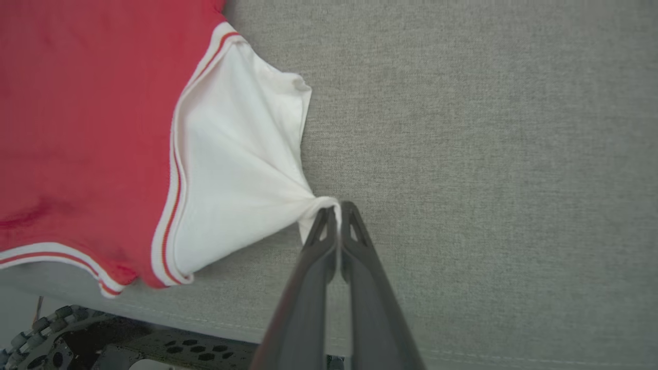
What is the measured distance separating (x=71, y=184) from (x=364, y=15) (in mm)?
233

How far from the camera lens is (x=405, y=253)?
0.451 feet

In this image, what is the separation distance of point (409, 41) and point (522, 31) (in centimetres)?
6.4

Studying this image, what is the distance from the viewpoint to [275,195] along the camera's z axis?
0.14 metres

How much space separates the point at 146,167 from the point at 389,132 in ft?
0.51

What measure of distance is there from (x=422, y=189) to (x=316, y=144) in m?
0.07

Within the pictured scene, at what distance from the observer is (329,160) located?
5.83 inches

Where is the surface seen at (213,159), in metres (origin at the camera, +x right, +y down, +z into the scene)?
(-0.067, -0.015, 0.145)

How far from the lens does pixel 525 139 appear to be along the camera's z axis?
0.13 meters

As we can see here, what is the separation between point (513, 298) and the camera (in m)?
0.13

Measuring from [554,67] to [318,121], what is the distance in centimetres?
13.5

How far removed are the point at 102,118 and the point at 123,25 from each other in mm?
71

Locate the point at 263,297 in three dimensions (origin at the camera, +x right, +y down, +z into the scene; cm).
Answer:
(-3.8, 6.7, 14.8)

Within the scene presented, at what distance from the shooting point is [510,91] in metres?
0.14

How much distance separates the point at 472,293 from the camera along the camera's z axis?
132 millimetres

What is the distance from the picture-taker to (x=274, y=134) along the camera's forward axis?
139mm

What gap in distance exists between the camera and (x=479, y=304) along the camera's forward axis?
131 mm

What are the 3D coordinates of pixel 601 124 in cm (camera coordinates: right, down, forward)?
(14.5, -3.2, 12.8)
